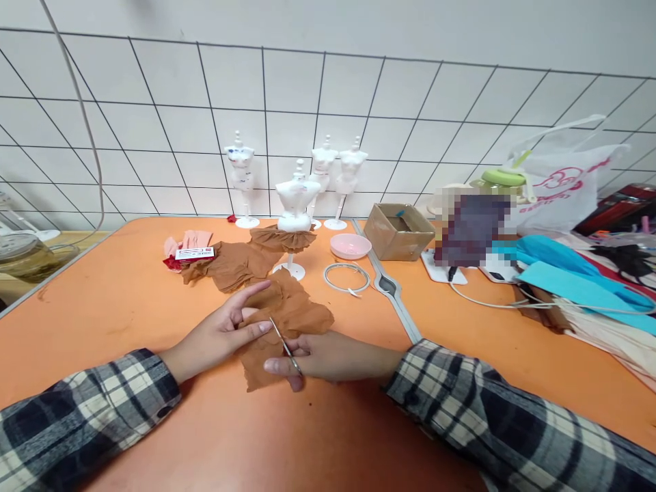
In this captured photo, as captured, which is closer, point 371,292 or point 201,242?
point 371,292

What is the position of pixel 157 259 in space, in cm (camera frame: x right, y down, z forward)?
(-34.0, 3.5, 38.2)

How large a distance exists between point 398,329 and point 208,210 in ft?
1.847

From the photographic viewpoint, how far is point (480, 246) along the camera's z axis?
0.439 metres

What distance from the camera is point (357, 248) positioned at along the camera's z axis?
489 mm

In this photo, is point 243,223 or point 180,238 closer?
point 180,238

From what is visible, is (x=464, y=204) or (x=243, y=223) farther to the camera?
(x=243, y=223)

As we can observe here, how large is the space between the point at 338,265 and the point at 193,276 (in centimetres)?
27.5

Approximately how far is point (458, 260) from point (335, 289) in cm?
23.6

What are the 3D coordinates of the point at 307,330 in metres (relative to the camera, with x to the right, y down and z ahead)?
(-0.024, 0.125, 0.234)

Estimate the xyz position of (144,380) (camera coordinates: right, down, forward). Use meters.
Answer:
(-0.173, 0.169, 0.177)

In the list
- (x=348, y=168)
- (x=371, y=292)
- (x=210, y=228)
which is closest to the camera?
(x=371, y=292)

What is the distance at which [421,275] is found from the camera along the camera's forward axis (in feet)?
1.509

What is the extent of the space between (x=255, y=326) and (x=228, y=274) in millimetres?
169

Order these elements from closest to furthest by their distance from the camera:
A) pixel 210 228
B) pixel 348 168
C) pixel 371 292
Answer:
pixel 371 292, pixel 348 168, pixel 210 228

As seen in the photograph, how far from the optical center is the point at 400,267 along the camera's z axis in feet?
1.560

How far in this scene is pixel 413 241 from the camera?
43.6 centimetres

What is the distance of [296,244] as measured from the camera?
29.8cm

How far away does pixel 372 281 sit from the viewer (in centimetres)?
41.8

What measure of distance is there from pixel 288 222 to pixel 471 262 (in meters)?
0.359

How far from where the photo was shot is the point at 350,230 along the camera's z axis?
582 millimetres

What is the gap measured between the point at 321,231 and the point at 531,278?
1.404ft

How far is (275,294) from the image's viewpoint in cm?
34.6
